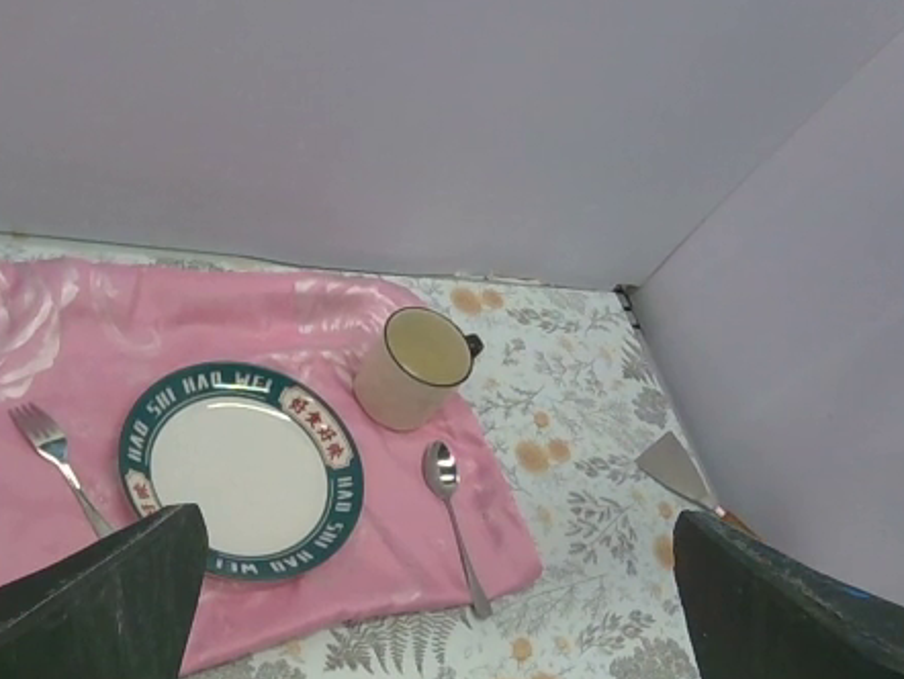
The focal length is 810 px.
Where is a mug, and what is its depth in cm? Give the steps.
Location: (416, 363)
Edge pixels: (382, 425), (446, 318)
Size in the image = √((446 - 382)² + (425 - 318)²) = 125 px
True size ≈ 11.6 cm
Depth = focal length · true size / size in the image = 810 · 11.6 / 125 = 75.2 cm
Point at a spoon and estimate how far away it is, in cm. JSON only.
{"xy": [440, 463], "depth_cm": 75.0}
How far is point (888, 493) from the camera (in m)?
0.82
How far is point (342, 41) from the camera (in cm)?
63.2
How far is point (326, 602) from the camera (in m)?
0.62
